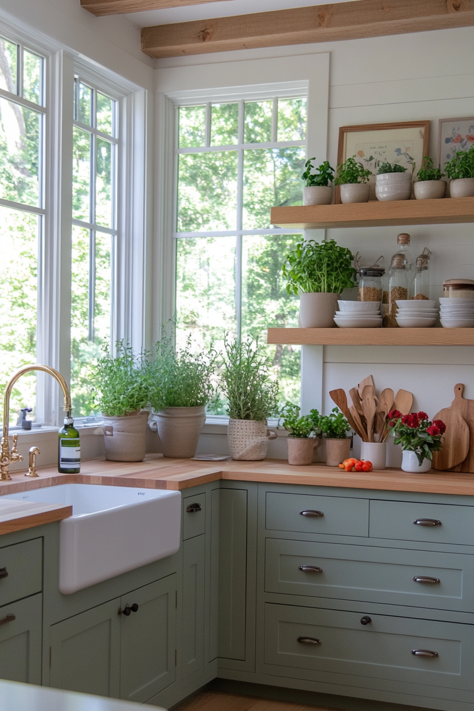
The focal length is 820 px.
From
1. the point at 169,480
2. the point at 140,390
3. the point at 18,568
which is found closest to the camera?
the point at 18,568

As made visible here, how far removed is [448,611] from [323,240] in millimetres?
1717

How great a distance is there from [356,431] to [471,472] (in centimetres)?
50

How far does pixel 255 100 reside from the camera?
3997mm

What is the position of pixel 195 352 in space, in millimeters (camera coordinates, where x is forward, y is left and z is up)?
(4037, 205, 14)

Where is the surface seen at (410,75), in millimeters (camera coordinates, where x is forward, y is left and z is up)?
(3679, -771, 1243)

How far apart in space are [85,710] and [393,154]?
3346 millimetres

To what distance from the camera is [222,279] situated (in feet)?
13.2

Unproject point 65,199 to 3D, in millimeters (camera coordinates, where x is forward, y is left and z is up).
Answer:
(3432, 718, 653)

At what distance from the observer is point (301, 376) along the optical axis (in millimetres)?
3812

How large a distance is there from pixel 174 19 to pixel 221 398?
1799 millimetres

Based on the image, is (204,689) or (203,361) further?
(203,361)

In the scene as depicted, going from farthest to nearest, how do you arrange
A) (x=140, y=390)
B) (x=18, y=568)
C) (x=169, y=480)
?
(x=140, y=390) → (x=169, y=480) → (x=18, y=568)

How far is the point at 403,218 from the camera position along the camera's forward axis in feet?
11.5

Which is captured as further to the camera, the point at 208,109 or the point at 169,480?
the point at 208,109

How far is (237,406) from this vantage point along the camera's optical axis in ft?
12.2

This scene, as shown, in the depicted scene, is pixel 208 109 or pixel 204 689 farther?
pixel 208 109

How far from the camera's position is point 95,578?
235 cm

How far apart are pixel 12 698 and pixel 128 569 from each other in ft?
6.16

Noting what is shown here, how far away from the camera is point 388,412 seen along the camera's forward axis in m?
3.56

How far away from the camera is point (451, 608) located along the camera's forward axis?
297 cm

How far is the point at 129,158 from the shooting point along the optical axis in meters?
4.03

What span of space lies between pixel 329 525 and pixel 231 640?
630mm
